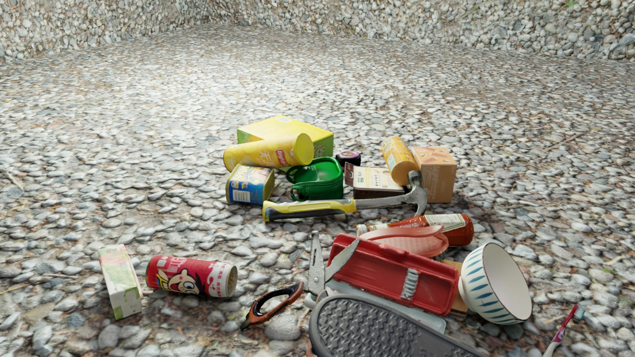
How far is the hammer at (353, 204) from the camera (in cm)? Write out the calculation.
Edges: (263, 201), (426, 195)
Real span across the view ≈ 32.0 cm
Span in the image = sqrt((426 - 263)^2 + (201 - 195)^2) = 163 px
Focal length ≈ 460 px
Depth = focal length * real span / span in the image = 460 * 32.0 / 163 = 90.3 cm
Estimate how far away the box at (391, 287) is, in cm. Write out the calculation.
Edges: (309, 265), (456, 293)
Real span across the view ≈ 22.2 cm
Span in the image = sqrt((456 - 309)^2 + (293 - 265)^2) = 150 px
Depth = focal length * real span / span in the image = 460 * 22.2 / 150 = 68.1 cm
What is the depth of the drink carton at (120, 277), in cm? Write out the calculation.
Edges: (112, 245), (131, 315)
Real span across the view ≈ 11.3 cm
Span in the image = sqrt((131 - 112)^2 + (315 - 245)^2) = 73 px
Depth = focal length * real span / span in the image = 460 * 11.3 / 73 = 71.2 cm
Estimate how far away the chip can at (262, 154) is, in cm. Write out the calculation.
Edges: (223, 162), (313, 147)
Real span across the view ≈ 20.6 cm
Span in the image = sqrt((313 - 223)^2 + (162 - 147)^2) = 91 px
Depth = focal length * real span / span in the image = 460 * 20.6 / 91 = 104.1 cm
